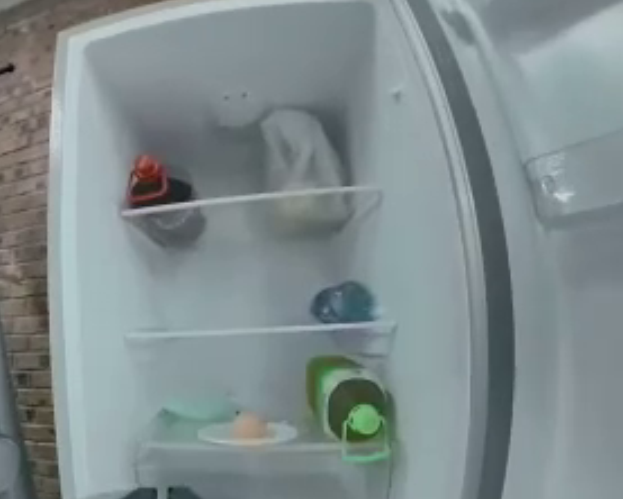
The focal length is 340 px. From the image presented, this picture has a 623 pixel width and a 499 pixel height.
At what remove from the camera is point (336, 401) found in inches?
17.77

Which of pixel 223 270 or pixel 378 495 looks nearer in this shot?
pixel 378 495

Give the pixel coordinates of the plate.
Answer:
(219, 434)

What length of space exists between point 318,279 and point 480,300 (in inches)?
18.69

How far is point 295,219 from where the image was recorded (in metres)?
0.660

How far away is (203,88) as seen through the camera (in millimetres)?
552

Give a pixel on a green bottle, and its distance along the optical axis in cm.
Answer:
[351, 398], 44.8 cm

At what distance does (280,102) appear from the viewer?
628 millimetres

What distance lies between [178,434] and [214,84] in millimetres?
575

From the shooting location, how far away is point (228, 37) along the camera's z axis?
46.7 centimetres

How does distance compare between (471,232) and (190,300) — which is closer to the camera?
(471,232)

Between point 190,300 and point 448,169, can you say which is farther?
point 190,300

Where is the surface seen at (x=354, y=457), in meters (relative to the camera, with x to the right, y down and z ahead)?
(0.071, 0.254, 0.401)

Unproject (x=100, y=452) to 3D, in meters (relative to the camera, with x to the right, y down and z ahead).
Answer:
(-0.237, 0.242, 0.301)

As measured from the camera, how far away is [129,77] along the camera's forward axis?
1.551 feet

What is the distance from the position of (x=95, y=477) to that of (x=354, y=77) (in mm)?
689

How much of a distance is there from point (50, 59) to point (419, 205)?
4.361 feet

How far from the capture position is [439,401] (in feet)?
1.254

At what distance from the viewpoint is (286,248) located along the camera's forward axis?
0.784 metres

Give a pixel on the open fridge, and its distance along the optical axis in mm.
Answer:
(219, 273), 747 mm
